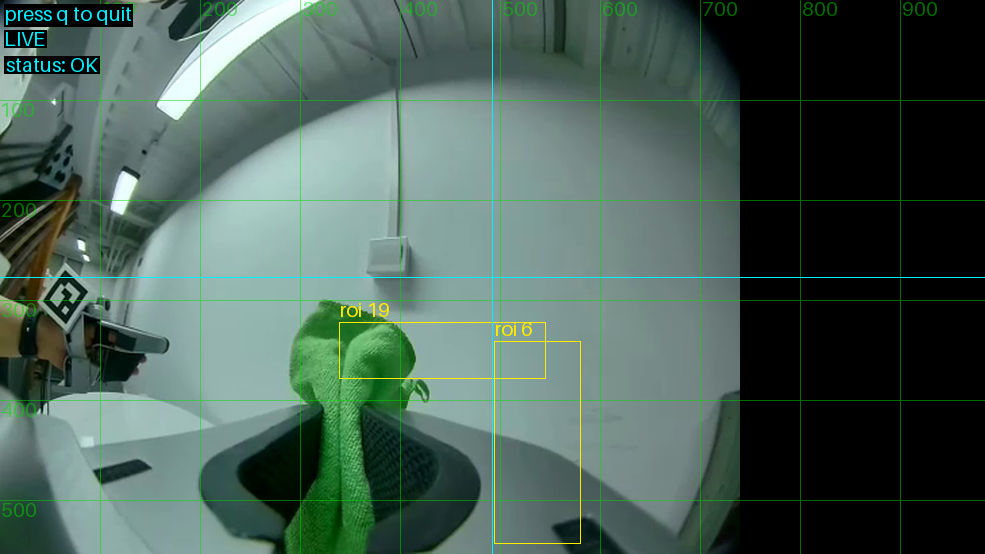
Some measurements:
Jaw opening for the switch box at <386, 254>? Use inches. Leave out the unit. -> 3.6
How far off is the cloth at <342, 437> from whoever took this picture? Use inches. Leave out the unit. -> 3.9
